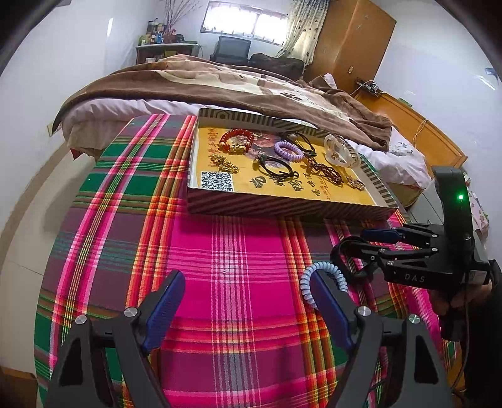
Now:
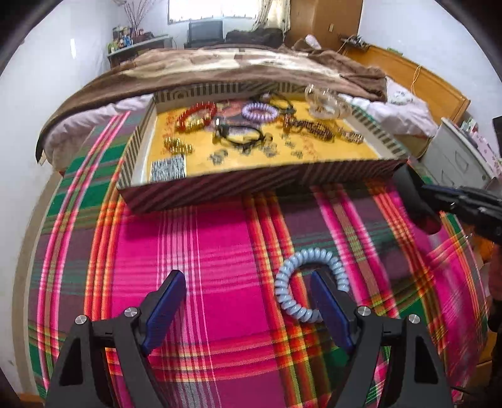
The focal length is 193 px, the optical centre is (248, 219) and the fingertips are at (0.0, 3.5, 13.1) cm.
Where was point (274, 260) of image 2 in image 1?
[299, 266]
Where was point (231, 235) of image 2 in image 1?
[269, 244]
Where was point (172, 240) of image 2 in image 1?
[224, 240]
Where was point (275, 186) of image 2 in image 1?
[301, 214]
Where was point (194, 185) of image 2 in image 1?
[245, 201]
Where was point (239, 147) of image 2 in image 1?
[274, 177]
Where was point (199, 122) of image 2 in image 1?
[241, 147]
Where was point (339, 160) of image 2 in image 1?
[348, 202]
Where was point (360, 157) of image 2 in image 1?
[362, 202]
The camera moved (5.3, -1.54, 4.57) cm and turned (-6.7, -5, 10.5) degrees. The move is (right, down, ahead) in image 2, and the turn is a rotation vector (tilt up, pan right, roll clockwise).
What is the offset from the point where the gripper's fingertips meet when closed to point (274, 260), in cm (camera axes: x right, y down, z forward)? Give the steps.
In image 1: (299, 266)
Lens distortion: small
With the camera's turn undone = (299, 266) rotated by (6.7, 5, -10.5) degrees = (322, 232)
Parallax in x = 322 − 274 = 48 px
Pixels from centre = 322 − 248 = 74 px
Depth = (focal length × move right − pixels from centre × move ahead) / parallax = (193 × 5.3 − 74 × 4.57) / 48 = (1022.9 − 338.18) / 48 = 684.72 / 48 = 14.3 cm
Right of the camera = (x − centre x) × depth / focal length = (274 − 248) × 14.3 / 193 = 1.9 cm
Down from the camera = (y − centre y) × depth / focal length = (260 − 219) × 14.3 / 193 = 3.0 cm
From the fingertips = (right, down, depth) − fingertips = (1.9, 3.0, 14.3) − (0.0, 3.5, 13.1) = (1.9, -0.5, 1.2) cm
Between the fingers? maybe
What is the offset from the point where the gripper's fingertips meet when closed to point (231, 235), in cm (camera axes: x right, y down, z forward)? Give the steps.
In image 1: (269, 244)
Lens distortion: small
With the camera's turn undone = (269, 244) rotated by (6.7, 5, -10.5) degrees = (288, 216)
Parallax in x = 288 − 231 = 57 px
Pixels from centre = 288 − 248 = 40 px
Depth = (focal length × move right − pixels from centre × move ahead) / parallax = (193 × 5.3 − 40 × 4.57) / 57 = (1022.9 − 182.8) / 57 = 840.1 / 57 = 14.7 cm
Right of the camera = (x − centre x) × depth / focal length = (231 − 248) × 14.7 / 193 = -1.3 cm
Down from the camera = (y − centre y) × depth / focal length = (235 − 219) × 14.7 / 193 = 1.2 cm
From the fingertips = (right, down, depth) − fingertips = (-1.3, 1.2, 14.7) − (0.0, 3.5, 13.1) = (-1.3, -2.3, 1.6) cm
Between the fingers? no
